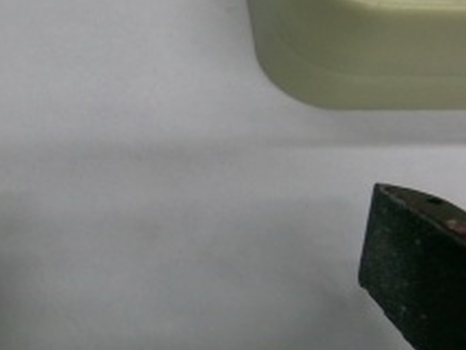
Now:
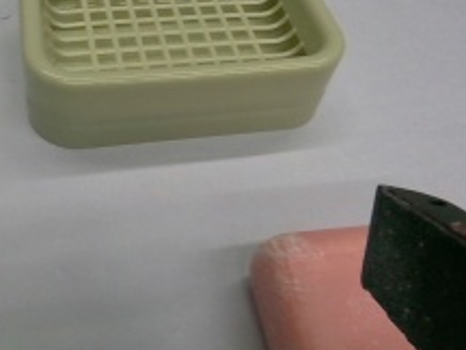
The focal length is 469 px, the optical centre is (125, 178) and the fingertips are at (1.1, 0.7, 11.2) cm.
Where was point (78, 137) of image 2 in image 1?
[342, 92]
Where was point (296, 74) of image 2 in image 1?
out of view
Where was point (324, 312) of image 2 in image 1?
out of view
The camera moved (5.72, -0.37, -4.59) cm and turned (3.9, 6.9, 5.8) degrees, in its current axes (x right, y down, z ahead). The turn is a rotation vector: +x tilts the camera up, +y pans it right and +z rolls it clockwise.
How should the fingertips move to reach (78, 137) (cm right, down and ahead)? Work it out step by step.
Same point in image 1: (342, 92)
Lens distortion: small
Corrected for the turn = (342, 92) rotated by (-3.9, -6.9, -5.8) degrees = (267, 110)
Disparity in x = 267 − 78 = 189 px
Pixels from centre = 267 − 125 = 142 px
Depth = (focal length × move right − pixels from centre × move ahead) / disparity = (469 × 5.72 − 142 × (-4.59)) / 189 = (2682.68 − (-651.78)) / 189 = 3334.46 / 189 = 17.6 cm
Right of the camera = (x − centre x) × depth / focal length = (78 − 125) × 17.6 / 469 = -1.8 cm
Down from the camera = (y − centre y) × depth / focal length = (137 − 178) × 17.6 / 469 = -1.5 cm
Offset = (right, down, depth) − fingertips = (-1.8, -1.5, 17.6) − (1.1, 0.7, 11.2) = (-2.9, -2.2, 6.4) cm
Between the fingers? no
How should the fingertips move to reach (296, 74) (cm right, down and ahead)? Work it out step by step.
Same point in image 1: out of view, so can't triangulate
Depth by eye ≈ 16.9 cm
Right of the camera = (x − centre x) × depth / focal length = (296 − 125) × 16.9 / 469 = 6.2 cm
Down from the camera = (y − centre y) × depth / focal length = (74 − 178) × 16.9 / 469 = -3.7 cm
Offset = (right, down, depth) − fingertips = (6.2, -3.7, 16.9) − (1.1, 0.7, 11.2) = (5.1, -4.4, 5.7) cm
Between the fingers? no
